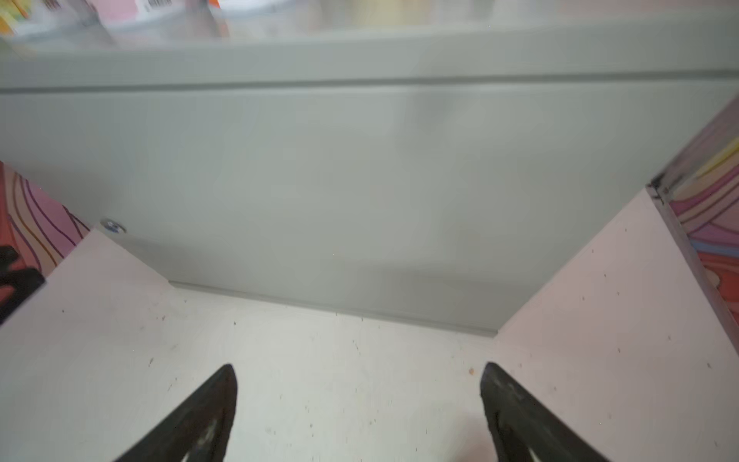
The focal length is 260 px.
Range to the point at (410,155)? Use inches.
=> I'd estimate 6.1 inches.
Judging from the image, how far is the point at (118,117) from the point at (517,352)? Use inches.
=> I'd say 18.7 inches.
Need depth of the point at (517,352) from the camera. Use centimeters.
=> Looks like 34.8 centimeters.
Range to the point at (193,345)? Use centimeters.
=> Its depth is about 40.2 centimeters.
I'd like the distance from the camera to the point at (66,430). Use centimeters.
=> Estimated at 35.4 centimeters.
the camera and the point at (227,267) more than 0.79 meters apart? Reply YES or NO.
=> NO
